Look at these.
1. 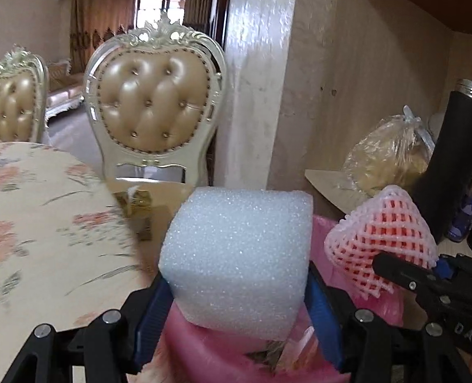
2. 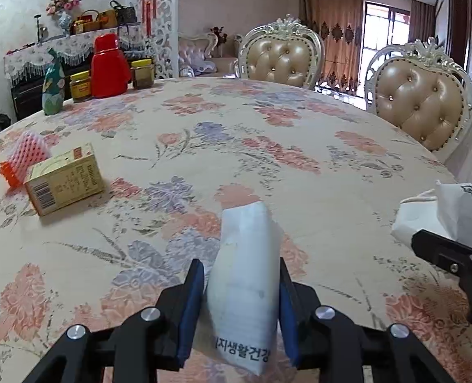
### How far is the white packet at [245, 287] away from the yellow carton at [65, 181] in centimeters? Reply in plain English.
26.3 cm or so.

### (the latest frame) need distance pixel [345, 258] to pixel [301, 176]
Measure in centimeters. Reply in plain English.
Straight line: 14.2 cm.

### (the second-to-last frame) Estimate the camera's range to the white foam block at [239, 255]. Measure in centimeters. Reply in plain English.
The camera is 9.7 cm from the white foam block at [239, 255].

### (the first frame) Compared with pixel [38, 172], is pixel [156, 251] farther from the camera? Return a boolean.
true

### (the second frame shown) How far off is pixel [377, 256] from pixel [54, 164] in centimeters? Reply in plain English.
36.7 cm or so.

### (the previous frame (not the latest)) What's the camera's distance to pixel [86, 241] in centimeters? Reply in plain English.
Roughly 25.2 cm from the viewpoint.

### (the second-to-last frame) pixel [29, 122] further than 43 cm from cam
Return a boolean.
true

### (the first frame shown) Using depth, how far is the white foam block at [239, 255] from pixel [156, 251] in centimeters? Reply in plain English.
Straight line: 56.8 cm.

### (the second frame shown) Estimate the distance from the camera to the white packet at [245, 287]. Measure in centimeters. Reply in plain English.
It's roughly 9.4 cm from the lens.

